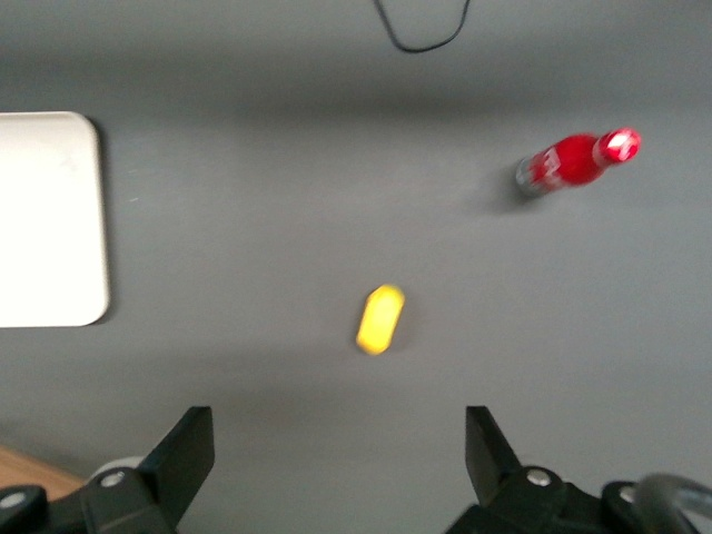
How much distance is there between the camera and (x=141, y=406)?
551 millimetres

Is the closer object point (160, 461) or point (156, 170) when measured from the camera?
point (160, 461)

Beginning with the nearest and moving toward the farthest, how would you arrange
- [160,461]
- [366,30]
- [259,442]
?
1. [160,461]
2. [366,30]
3. [259,442]

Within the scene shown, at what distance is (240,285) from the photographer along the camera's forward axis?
0.54 m

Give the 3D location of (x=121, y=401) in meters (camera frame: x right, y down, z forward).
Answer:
(-0.310, 0.173, 0.551)

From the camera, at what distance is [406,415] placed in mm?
554

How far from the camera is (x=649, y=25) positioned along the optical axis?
51.5 centimetres

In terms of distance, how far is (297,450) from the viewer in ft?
1.83

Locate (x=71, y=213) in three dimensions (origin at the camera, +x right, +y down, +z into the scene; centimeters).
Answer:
(-36.0, -6.8, 52.9)

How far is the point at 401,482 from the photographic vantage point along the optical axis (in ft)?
1.84

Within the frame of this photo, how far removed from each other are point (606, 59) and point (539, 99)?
0.10 metres

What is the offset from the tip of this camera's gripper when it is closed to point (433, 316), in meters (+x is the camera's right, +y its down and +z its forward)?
(0.101, 0.009, 0.389)

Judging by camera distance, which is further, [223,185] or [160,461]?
[223,185]

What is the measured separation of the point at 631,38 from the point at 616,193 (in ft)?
0.61

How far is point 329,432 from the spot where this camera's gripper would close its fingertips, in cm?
43.3

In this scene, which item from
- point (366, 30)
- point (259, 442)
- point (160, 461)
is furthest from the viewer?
point (259, 442)

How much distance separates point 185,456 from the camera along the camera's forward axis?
0.12 meters

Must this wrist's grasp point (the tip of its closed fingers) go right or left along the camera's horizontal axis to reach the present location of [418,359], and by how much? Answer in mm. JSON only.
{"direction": "right", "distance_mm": 84}

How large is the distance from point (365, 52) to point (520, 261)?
1.050 ft

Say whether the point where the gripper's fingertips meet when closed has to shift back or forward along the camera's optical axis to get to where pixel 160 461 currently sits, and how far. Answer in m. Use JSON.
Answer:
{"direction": "back", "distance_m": 0.046}

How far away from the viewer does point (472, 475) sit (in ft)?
0.41

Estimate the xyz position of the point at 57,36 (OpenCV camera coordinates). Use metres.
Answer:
(-0.367, -0.280, 0.513)

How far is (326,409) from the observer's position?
55.3 cm

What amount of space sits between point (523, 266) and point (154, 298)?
468 mm

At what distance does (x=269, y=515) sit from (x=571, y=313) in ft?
1.56

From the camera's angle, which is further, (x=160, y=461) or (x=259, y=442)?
(x=259, y=442)

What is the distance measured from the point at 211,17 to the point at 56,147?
0.25m
